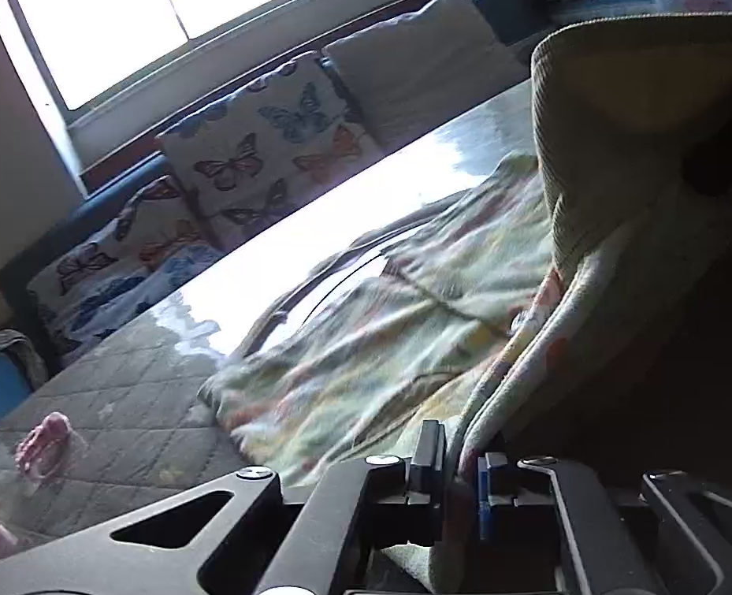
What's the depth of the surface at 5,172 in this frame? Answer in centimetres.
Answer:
~172.9 cm
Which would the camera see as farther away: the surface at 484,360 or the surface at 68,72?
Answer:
The surface at 68,72
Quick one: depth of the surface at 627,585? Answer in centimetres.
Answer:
~6.0 cm
